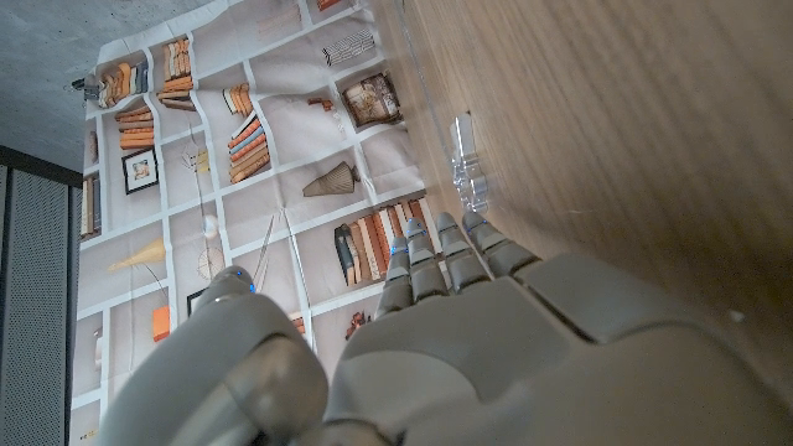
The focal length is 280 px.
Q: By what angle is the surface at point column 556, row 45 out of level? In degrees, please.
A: 0 deg
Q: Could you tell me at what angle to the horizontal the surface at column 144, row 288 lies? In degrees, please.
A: 89 deg
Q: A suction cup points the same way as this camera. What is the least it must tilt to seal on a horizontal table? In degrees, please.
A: 90 deg
